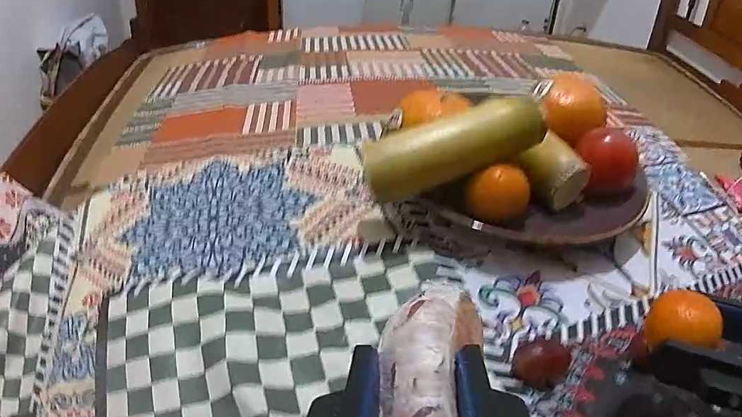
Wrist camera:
Operator: Taking x to grow rightward, would the offset dx = x_object - x_centre for the small dark red fruit @ [539, 362] be negative or positive?
Robot: positive
Operator: Bucketing x into two bins where bin 0 is the left half, which does the small orange @ [496, 196] fall in, column 1 or column 0?
Robot: column 1
